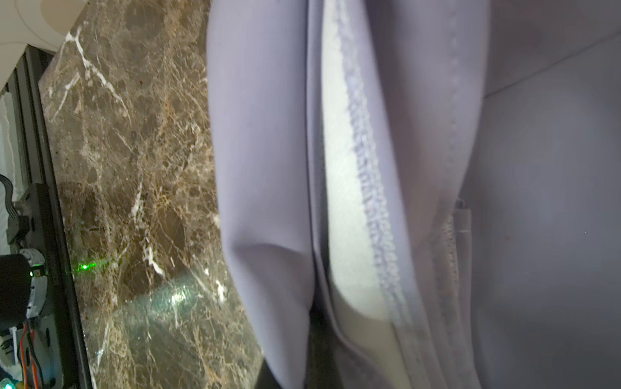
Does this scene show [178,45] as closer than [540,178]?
No

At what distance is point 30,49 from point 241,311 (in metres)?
0.469

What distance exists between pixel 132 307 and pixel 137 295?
0.010 m

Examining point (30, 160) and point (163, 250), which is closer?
point (163, 250)

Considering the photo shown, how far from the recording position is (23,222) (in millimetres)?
250

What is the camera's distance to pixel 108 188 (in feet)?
0.731

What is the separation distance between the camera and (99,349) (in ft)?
0.683

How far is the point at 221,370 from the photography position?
15.7 centimetres

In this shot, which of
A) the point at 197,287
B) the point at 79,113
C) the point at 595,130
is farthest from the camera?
the point at 79,113

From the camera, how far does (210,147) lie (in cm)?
17.7

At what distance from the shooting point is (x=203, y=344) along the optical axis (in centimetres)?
16.5

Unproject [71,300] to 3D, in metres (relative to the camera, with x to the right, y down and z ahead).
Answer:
(-0.225, 0.092, 0.229)

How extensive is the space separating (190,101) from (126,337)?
0.180m

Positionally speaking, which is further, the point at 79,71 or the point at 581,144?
the point at 79,71

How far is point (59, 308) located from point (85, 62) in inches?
9.33

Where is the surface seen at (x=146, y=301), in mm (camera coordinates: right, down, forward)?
(-126, 76, 190)

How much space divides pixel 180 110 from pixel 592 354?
0.246 meters

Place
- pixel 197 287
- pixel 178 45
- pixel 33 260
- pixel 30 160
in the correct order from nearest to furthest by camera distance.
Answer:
pixel 197 287
pixel 178 45
pixel 33 260
pixel 30 160

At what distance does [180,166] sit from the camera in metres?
0.188

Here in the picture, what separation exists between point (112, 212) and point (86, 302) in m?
0.080

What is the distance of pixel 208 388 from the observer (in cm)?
16.1

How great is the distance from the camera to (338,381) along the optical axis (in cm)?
6.6

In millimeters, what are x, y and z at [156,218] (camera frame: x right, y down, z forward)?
(-121, 17, 193)
